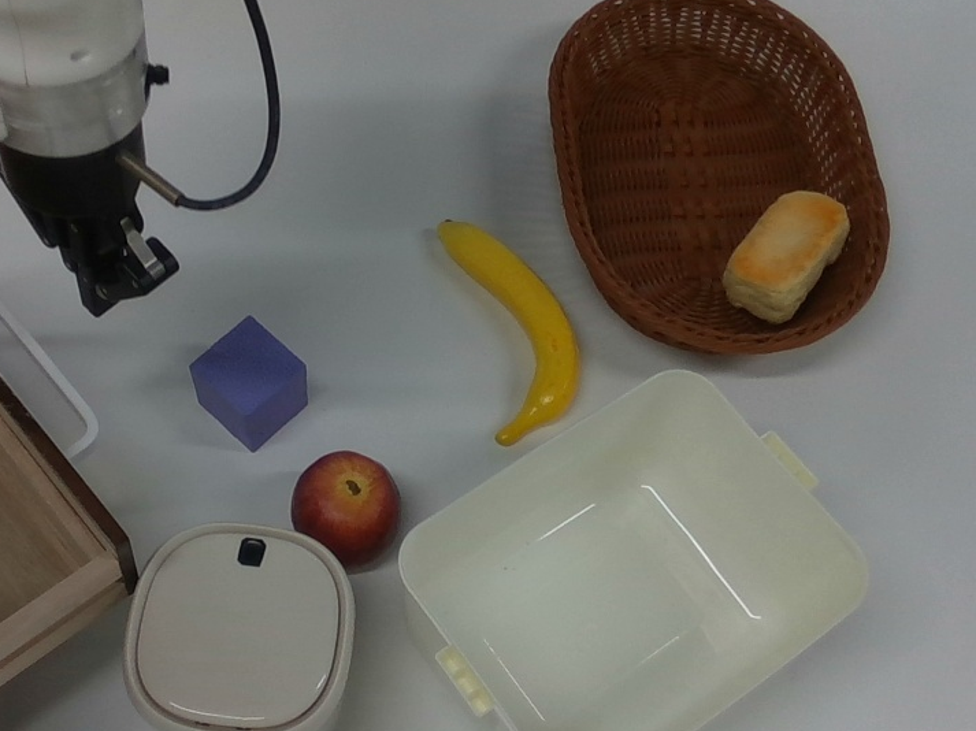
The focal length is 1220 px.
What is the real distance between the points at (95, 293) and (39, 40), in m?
0.23
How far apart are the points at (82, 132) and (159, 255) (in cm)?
11.3
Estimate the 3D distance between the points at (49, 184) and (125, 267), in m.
0.08
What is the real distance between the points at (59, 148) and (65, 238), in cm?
12.7
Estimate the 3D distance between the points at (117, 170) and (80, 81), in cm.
7.6
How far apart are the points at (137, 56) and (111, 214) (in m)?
0.10
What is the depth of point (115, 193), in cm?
62.7
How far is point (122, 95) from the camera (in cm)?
56.7
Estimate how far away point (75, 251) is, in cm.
68.5
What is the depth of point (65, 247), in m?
0.70
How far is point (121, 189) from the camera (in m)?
0.63
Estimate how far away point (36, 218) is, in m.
0.71
